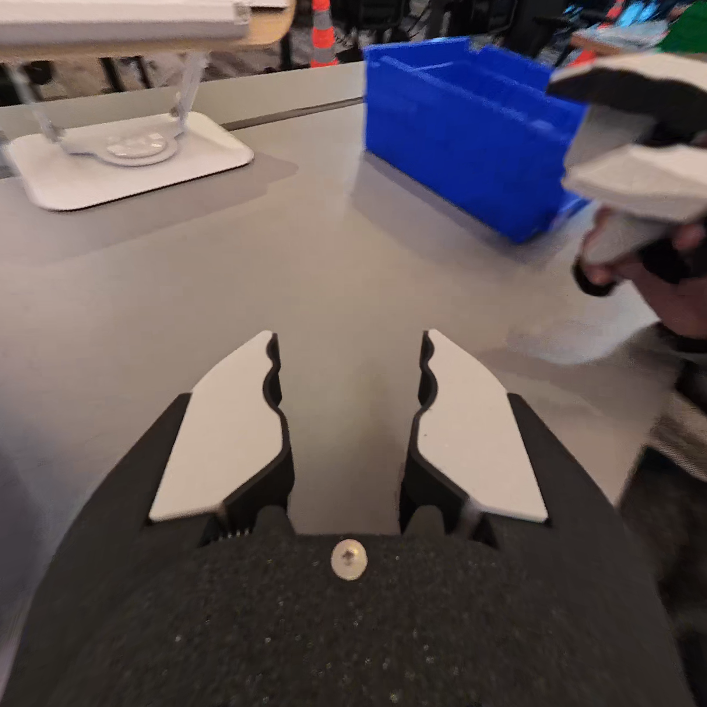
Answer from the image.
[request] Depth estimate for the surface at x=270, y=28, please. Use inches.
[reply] 11.1 in
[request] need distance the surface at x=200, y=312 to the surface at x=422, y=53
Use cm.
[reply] 45.7 cm
